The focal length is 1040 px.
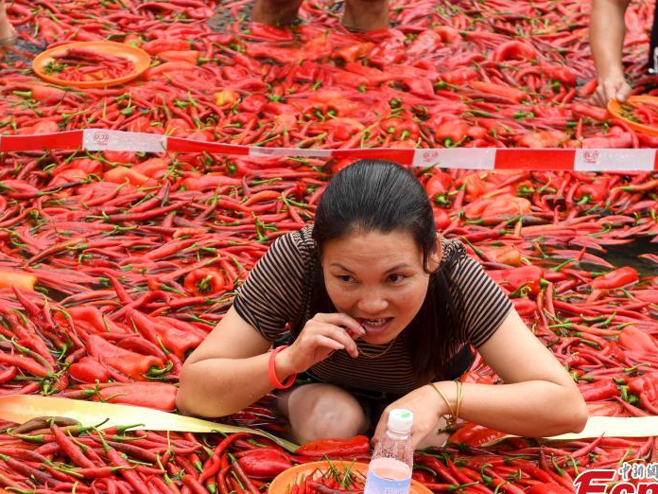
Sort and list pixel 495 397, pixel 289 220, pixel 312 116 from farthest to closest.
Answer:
pixel 312 116 > pixel 289 220 > pixel 495 397

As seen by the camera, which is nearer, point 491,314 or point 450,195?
point 491,314

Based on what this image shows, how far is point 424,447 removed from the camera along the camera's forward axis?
2.92 m

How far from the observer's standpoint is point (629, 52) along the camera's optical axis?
6.37 metres

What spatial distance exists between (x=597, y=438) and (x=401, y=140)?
7.61ft

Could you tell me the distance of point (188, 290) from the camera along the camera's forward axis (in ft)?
12.6

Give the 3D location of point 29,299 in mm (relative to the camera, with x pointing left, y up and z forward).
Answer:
(1035, -181, 3606)

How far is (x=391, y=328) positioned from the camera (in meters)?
2.53

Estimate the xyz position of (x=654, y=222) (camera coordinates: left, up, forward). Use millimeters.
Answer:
(-1431, 106, 4558)

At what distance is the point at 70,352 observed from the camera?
11.1ft

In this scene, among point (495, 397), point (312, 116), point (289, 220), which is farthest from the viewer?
point (312, 116)

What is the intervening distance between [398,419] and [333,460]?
49cm

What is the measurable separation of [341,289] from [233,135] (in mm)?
2714

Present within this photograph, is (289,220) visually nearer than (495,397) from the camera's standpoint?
No

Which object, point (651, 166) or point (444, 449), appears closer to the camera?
point (444, 449)

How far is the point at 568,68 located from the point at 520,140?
1.14 metres

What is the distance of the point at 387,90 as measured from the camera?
5591 millimetres

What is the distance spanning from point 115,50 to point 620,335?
11.3ft

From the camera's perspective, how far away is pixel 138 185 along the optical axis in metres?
4.59

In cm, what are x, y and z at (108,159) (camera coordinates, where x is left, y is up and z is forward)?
(101, 40, 479)

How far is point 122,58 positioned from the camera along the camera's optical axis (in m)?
5.77

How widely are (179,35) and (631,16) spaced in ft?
9.94

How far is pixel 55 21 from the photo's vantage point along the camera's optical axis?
624 cm
